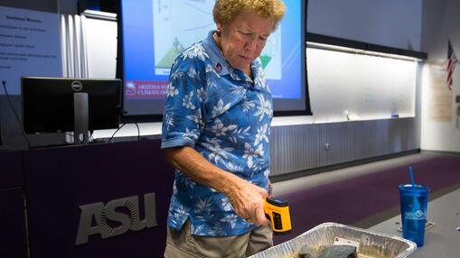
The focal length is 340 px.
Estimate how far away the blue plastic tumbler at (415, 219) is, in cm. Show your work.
Opposite edges: (420, 184), (418, 246)
True span ≈ 16.4 cm
Span in the image = √((420 - 418)² + (246 - 184)²) = 62 px
Depth = focal length × true span / span in the image = 340 × 16.4 / 62 = 89.9 cm
